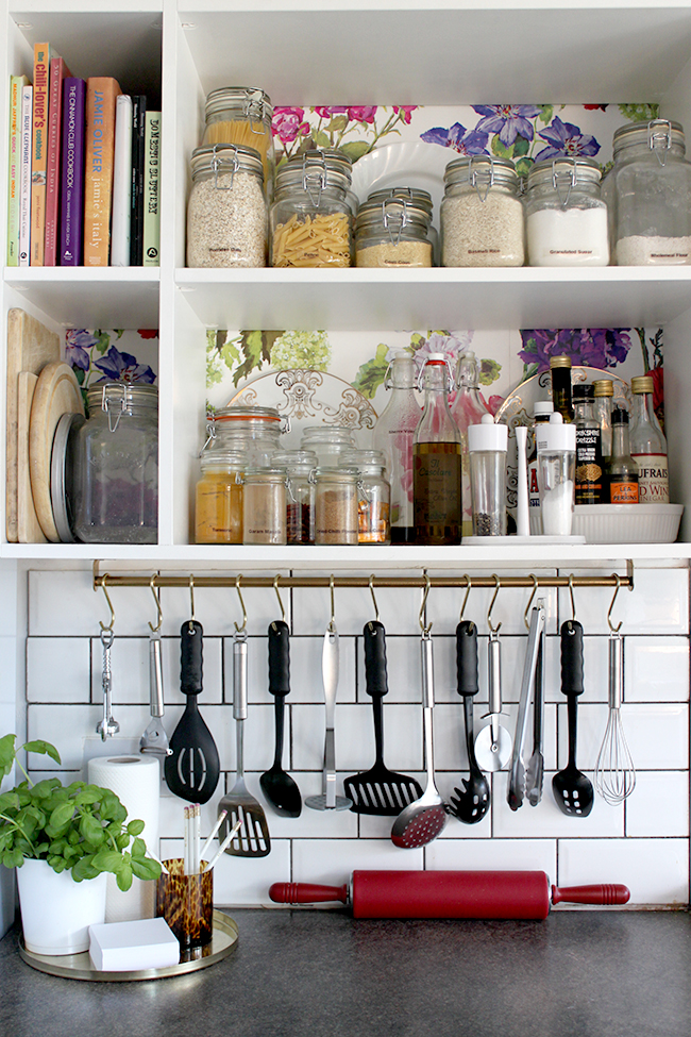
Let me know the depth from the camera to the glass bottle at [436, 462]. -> 170 cm.
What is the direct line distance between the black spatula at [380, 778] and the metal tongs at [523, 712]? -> 23 cm.
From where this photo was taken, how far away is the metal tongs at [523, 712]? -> 181 cm.
